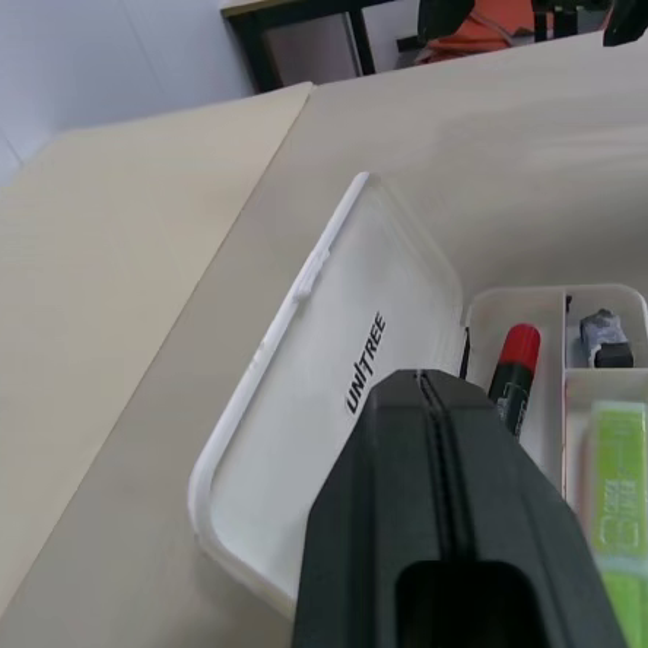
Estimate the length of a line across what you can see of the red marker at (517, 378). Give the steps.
Physical size ≈ 1.6 cm
Edge pixels: (495, 372), (531, 383)
Size in pixels = sqrt((531 - 495)^2 + (383 - 372)^2) = 38 px
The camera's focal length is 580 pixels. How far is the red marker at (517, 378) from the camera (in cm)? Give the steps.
Depth = focal length * physical size / size in pixels = 580 * 1.6 / 38 = 24.4 cm
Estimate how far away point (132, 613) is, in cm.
24.0
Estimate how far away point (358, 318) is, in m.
0.21
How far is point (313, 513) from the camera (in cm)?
6.7
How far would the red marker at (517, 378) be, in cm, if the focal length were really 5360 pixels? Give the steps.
Depth = focal length * physical size / size in pixels = 5360 * 1.6 / 38 = 225.7 cm
